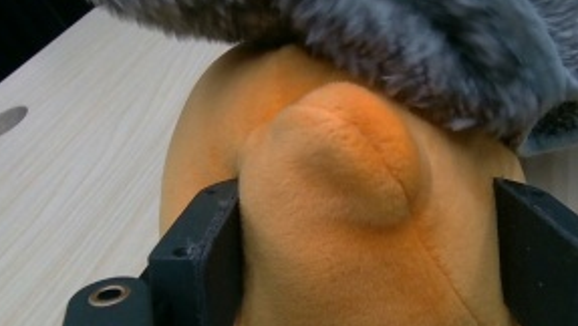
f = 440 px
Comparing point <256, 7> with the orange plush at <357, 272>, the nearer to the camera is the orange plush at <357, 272>.
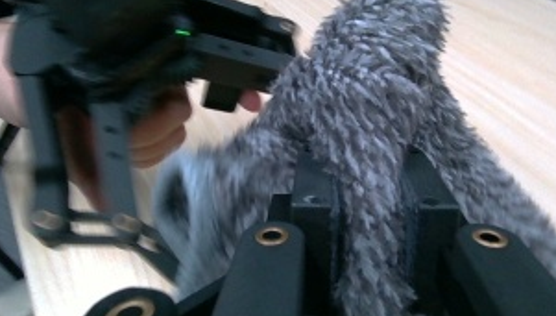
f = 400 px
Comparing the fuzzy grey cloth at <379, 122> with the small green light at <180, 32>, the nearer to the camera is the fuzzy grey cloth.
